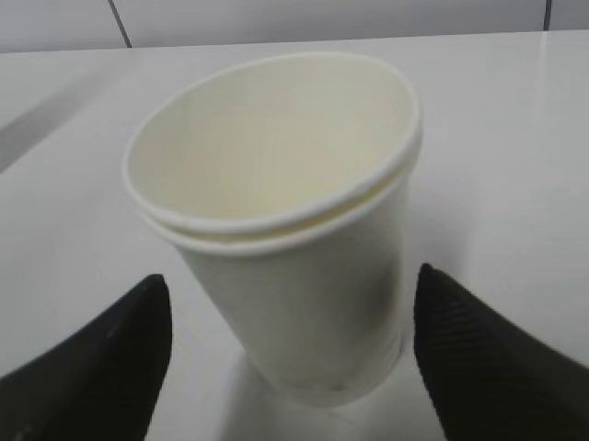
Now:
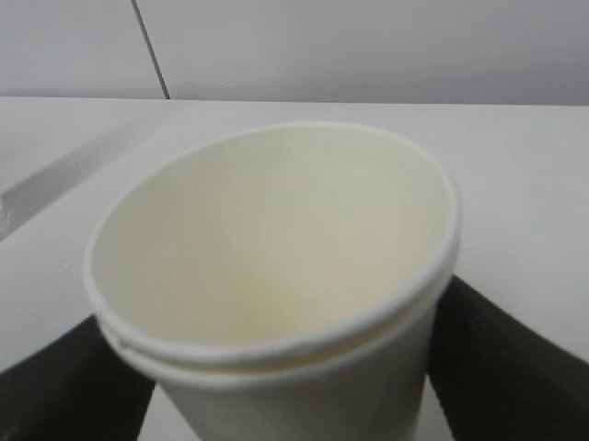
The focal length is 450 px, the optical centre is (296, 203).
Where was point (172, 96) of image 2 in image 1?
[134, 44]
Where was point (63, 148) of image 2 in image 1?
[32, 99]
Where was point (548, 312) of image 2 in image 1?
[473, 190]
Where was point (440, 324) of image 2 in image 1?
on the gripper
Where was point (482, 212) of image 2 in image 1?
[425, 124]
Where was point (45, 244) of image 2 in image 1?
[36, 181]
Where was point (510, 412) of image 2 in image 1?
on the gripper
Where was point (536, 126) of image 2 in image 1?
[470, 53]
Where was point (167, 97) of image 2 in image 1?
[129, 46]
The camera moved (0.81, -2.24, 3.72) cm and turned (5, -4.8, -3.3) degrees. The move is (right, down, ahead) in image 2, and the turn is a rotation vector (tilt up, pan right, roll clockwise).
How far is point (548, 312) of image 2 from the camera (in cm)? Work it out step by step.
Same point in image 1: (473, 190)
Lens distortion: small
Corrected for the turn = (473, 190) rotated by (-5, 4.8, 3.3) degrees = (518, 241)
Parallax in y = 241 - 312 = -71 px
Pixels from centre = 241 - 203 = 38 px
Depth = (focal length × move down - pixels from centre × move ahead) / parallax = (450 × (-2.24) - 38 × 3.72) / (-71) = (-1008 - 141.36) / (-71) = -1149.36 / (-71) = 16.2 cm
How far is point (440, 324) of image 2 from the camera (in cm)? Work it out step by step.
Same point in image 1: it moves with the camera, so can't triangulate
Estimated depth ≈ 10.5 cm
